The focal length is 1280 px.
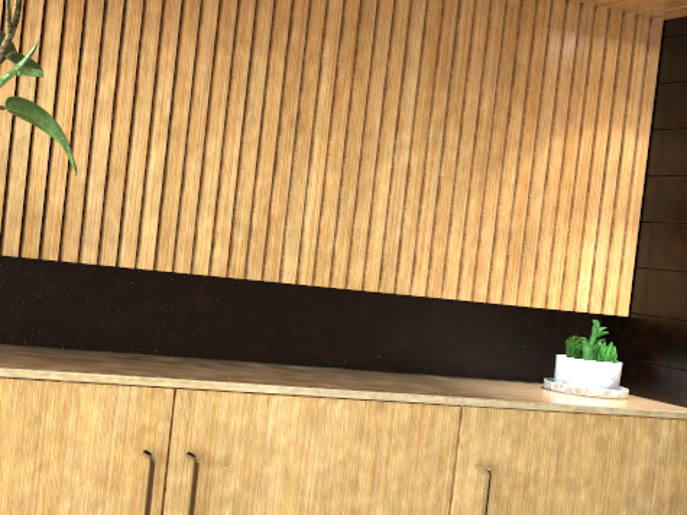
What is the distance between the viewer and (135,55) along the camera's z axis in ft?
16.9

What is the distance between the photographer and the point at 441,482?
16.9ft

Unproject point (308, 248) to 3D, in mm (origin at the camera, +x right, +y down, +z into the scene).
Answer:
(-151, -40, 5518)

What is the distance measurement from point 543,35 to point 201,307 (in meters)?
2.01

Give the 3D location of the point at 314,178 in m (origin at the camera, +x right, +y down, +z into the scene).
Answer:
(-0.13, -0.34, 5.51)

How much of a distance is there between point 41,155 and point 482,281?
2.10 meters

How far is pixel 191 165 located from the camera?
5.27 meters

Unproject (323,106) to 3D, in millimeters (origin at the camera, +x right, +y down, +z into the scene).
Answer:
(-89, -646, 5513)

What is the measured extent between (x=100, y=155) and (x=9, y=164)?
36 cm

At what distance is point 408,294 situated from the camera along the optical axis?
5.74 metres

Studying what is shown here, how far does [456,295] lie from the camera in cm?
589

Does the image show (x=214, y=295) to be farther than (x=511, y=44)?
No

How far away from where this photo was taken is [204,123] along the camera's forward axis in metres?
5.28

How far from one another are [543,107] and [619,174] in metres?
0.54

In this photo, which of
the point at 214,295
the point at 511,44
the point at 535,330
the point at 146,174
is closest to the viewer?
the point at 146,174

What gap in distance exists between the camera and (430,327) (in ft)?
19.8

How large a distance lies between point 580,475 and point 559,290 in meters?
0.99

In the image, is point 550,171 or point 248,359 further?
point 550,171

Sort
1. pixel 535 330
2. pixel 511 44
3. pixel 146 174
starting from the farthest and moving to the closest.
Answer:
pixel 535 330
pixel 511 44
pixel 146 174

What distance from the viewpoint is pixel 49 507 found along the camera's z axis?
4460 mm

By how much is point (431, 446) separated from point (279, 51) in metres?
1.76

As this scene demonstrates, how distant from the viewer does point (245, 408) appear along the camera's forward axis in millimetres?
4769

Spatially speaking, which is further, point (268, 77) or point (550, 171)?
point (550, 171)
